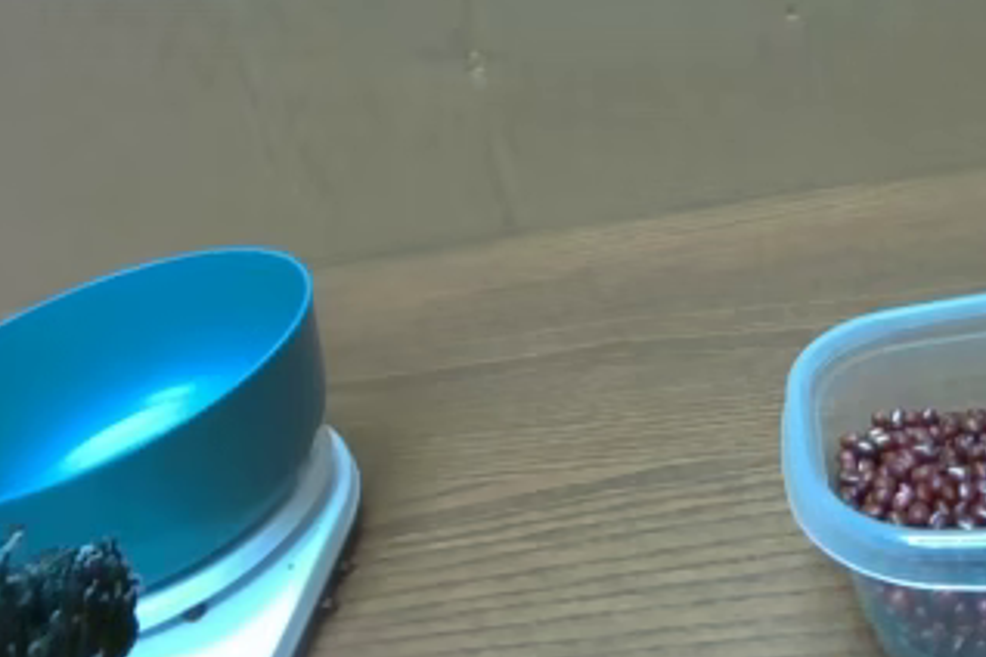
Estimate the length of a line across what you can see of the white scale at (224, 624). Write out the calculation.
Real size ≈ 5.1 cm
Edges: (166, 588), (298, 649)
Apparent size = √((298 − 166)² + (649 − 588)²) = 145 px
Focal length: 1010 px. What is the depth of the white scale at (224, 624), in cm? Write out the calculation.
Distance = focal length × real size ÷ apparent size = 1010 × 5.1 ÷ 145 = 35.5 cm
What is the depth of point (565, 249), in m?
0.62
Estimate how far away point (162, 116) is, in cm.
65.0
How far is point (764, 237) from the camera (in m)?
0.58
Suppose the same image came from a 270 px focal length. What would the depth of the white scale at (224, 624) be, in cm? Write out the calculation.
Distance = focal length × real size ÷ apparent size = 270 × 5.1 ÷ 145 = 9.5 cm
